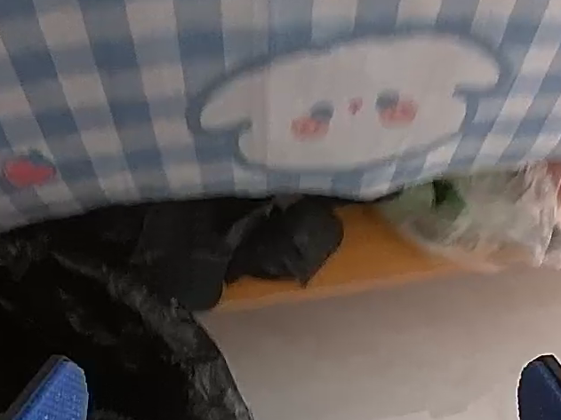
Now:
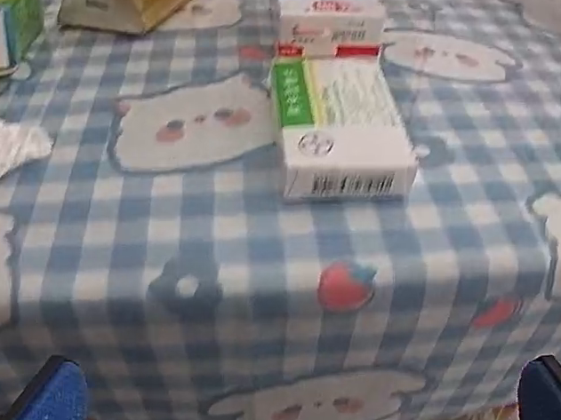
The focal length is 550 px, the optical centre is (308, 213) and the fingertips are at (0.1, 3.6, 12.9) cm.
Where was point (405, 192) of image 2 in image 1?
out of view
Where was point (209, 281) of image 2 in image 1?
out of view
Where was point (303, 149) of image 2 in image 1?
out of view
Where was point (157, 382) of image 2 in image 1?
[127, 53]
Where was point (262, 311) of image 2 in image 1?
out of view
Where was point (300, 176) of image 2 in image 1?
out of view
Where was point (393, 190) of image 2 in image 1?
out of view
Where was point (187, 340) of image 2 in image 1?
out of view
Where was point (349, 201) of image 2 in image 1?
out of view
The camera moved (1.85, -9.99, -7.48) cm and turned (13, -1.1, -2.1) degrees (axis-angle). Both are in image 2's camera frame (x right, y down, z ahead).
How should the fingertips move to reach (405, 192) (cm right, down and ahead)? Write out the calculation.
In image 1: out of view, so can't triangulate
Depth by eye: about 25.9 cm
Right of the camera = (x - centre x) * depth / focal length = (405 - 308) * 25.9 / 550 = 4.6 cm
Down from the camera = (y - centre y) * depth / focal length = (192 - 213) * 25.9 / 550 = -1.0 cm
From the fingertips = (right, down, depth) - fingertips = (4.6, -1.0, 25.9) - (0.1, 3.6, 12.9) = (4.5, -4.6, 13.0) cm
Between the fingers? no
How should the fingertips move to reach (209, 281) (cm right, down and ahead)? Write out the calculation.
In image 1: out of view, so can't triangulate
Depth by eye: about 22.0 cm
Right of the camera = (x - centre x) * depth / focal length = (209 - 308) * 22.0 / 550 = -4.0 cm
Down from the camera = (y - centre y) * depth / focal length = (281 - 213) * 22.0 / 550 = 2.7 cm
From the fingertips = (right, down, depth) - fingertips = (-4.0, 2.7, 22.0) - (0.1, 3.6, 12.9) = (-4.1, -0.9, 9.1) cm
Between the fingers? no
